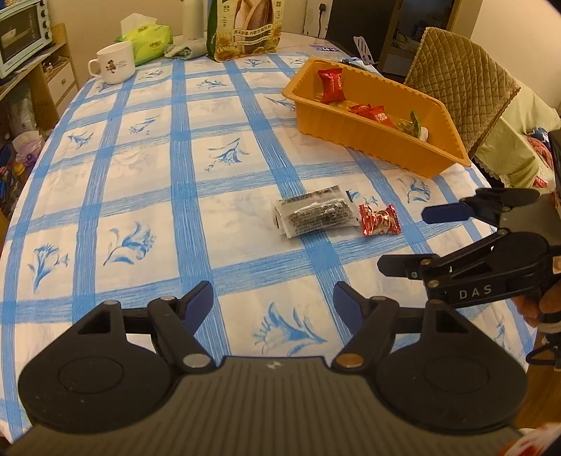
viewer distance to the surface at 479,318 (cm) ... 21.6
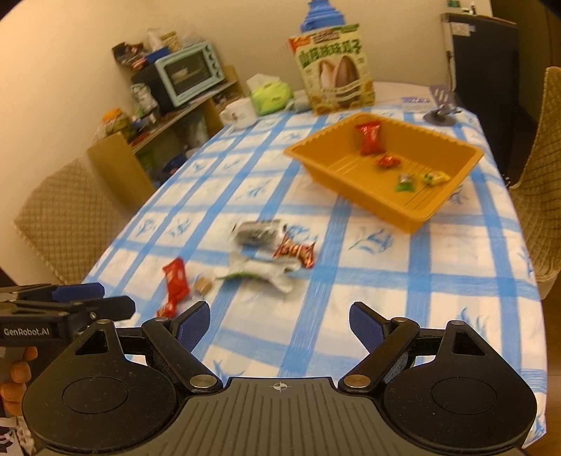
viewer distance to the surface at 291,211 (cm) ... 42.0
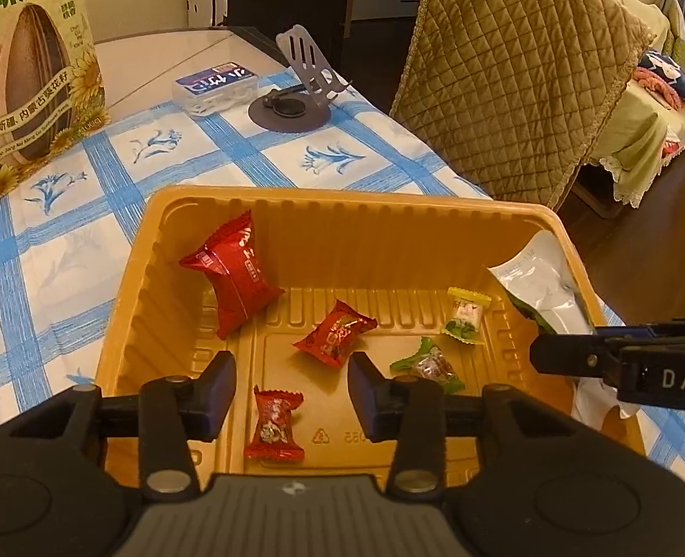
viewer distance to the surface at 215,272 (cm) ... 23.0
